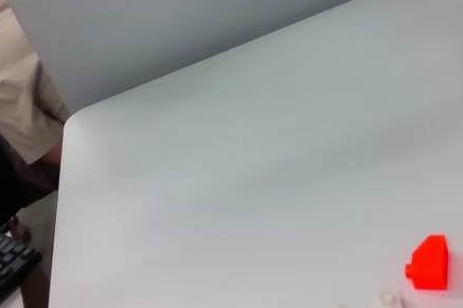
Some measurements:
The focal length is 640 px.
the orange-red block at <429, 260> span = 3 centimeters
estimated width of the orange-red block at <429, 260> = 2 centimeters
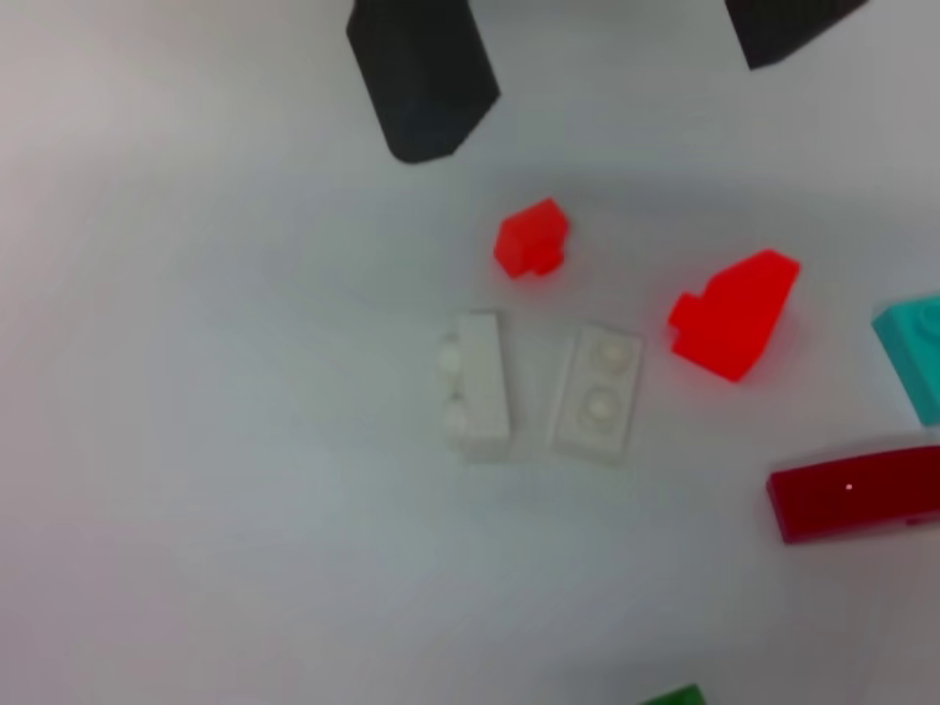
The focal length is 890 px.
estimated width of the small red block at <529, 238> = 2 centimeters
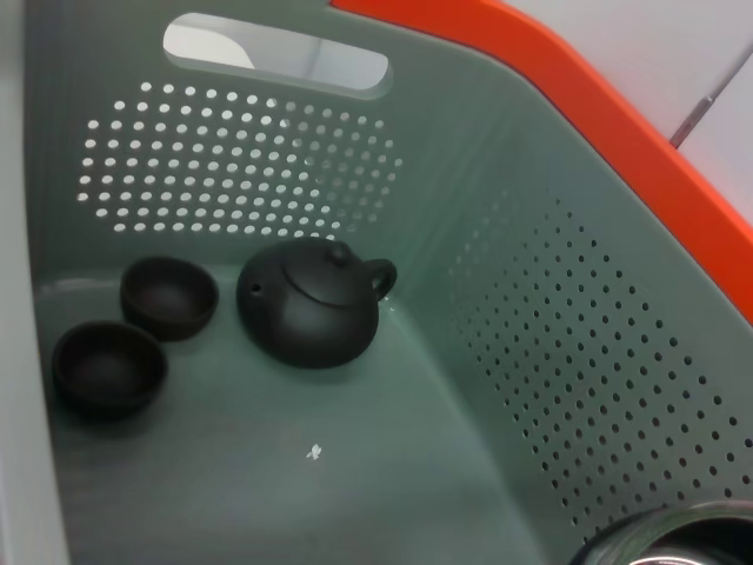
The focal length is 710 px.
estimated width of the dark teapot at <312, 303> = 8 centimeters
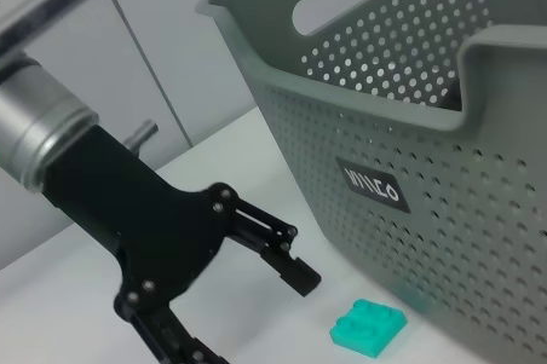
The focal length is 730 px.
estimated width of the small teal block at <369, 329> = 3 centimeters
